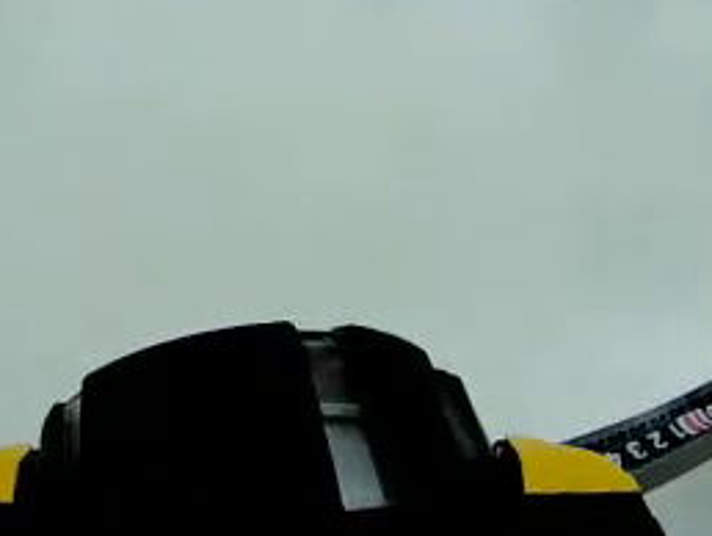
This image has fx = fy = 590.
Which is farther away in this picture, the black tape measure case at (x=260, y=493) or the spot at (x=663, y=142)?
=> the spot at (x=663, y=142)
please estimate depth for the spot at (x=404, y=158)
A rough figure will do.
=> ~26 cm
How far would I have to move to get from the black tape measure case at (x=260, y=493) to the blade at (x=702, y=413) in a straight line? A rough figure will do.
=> ~17 cm
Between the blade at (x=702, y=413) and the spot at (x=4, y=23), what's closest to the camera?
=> the blade at (x=702, y=413)
